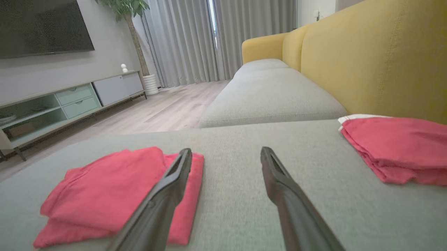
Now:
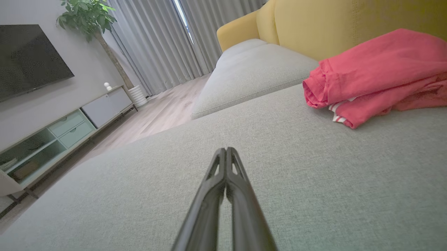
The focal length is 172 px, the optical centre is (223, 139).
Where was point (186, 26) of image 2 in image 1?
[214, 30]
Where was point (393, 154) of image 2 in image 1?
[405, 232]
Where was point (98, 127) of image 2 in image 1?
[104, 105]
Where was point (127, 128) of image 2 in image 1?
[132, 113]
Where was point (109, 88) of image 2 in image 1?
[124, 70]
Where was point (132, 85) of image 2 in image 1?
[148, 72]
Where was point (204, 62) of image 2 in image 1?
[223, 68]
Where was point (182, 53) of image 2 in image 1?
[204, 54]
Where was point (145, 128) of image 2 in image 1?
[150, 118]
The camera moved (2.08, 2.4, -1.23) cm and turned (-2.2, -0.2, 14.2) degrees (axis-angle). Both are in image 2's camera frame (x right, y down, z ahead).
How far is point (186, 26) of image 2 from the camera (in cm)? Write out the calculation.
In image 1: (214, 30)
Lens distortion: small
With the camera's turn undone = (214, 30) rotated by (2.2, 0.2, -14.2) degrees = (186, 26)
Disparity in x = 186 - 186 = 0 px, too small to triangulate
Depth ~ 315.6 cm
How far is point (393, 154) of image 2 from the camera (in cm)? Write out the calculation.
In image 1: (405, 232)
Lens distortion: too large to triangulate
Depth ~ 17.5 cm
